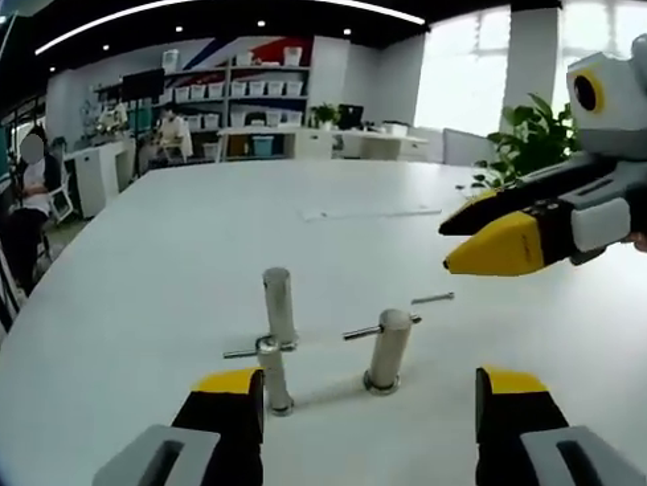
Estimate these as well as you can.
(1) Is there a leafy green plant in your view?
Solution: Yes, there is a leafy green plant on the right side.
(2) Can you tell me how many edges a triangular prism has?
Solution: A triangular prism has nine edges.
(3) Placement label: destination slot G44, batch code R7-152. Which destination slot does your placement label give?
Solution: Slot G44.
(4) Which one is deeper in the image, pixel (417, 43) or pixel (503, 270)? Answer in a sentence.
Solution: Of pixel (503, 270) and pixel (417, 43), the camera is farther from pixel (417, 43).
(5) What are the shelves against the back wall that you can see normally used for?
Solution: They are normally used for storing and organizing things such as bins.
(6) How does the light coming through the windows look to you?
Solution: The windows look very bright and washed out.
